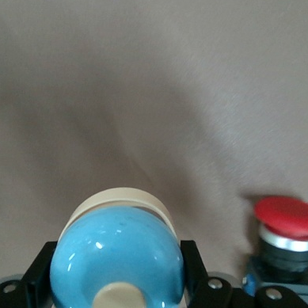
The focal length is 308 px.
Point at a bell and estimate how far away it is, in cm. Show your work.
Position in the image: (116, 264)
Endpoints: (51, 259), (182, 259)
Size in the image = 182 - 51 = 131 px
Actual size ≈ 5.4 cm
Distance from the camera = focal length * actual size / size in the image = 308 * 5.4 / 131 = 12.7 cm
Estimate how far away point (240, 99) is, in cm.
17.7
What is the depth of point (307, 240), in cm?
15.5
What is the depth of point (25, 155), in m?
0.190
